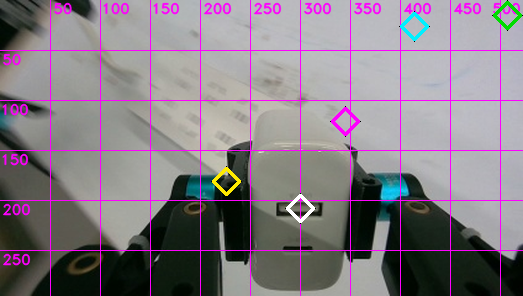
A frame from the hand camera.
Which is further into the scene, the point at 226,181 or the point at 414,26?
point at 414,26
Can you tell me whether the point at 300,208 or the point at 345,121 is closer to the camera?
point at 300,208
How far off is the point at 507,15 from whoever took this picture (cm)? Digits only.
24.1
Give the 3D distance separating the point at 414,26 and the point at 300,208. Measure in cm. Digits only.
26.9
